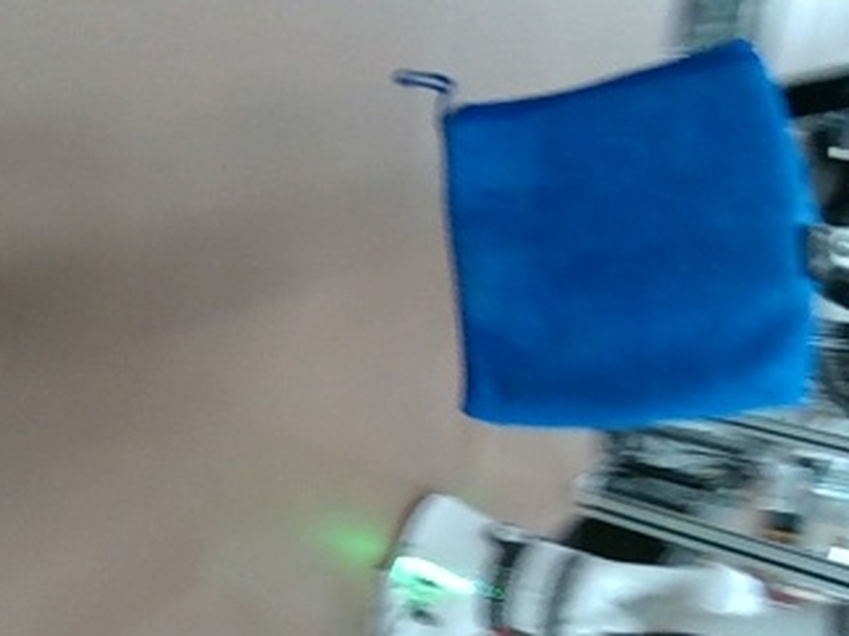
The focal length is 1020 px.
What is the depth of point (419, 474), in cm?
122.5
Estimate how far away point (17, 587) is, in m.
0.707
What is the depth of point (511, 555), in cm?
123.2
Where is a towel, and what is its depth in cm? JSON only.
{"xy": [629, 214], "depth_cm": 44.8}
